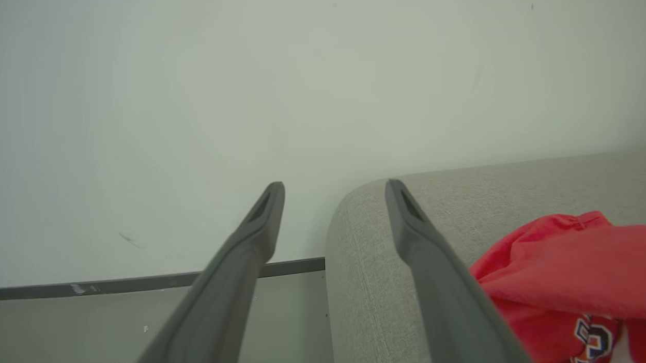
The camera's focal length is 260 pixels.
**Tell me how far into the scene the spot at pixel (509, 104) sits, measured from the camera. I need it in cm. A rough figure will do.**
48

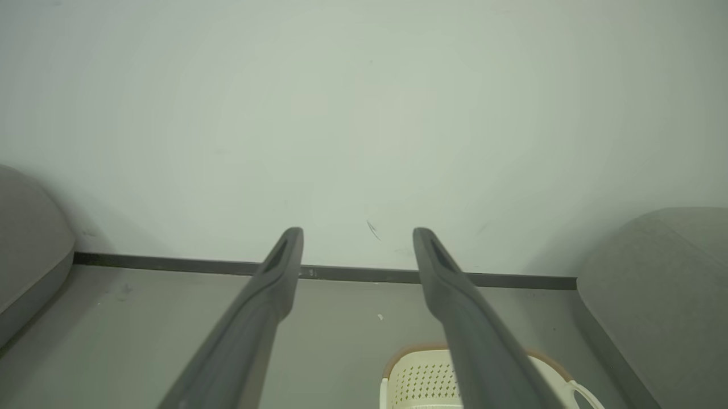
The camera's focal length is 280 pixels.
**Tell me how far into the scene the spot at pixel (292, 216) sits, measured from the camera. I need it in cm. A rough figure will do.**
64

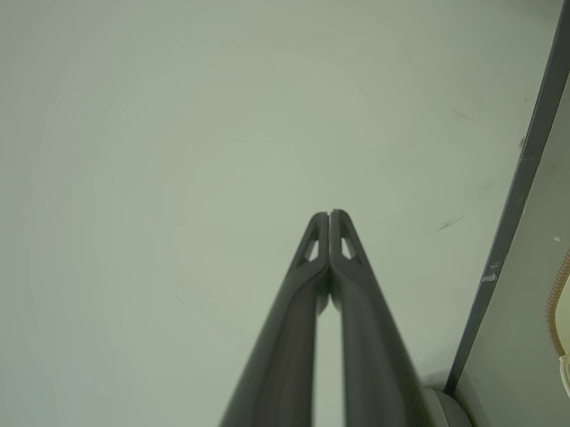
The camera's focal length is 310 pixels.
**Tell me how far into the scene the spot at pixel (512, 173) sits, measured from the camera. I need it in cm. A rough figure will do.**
59

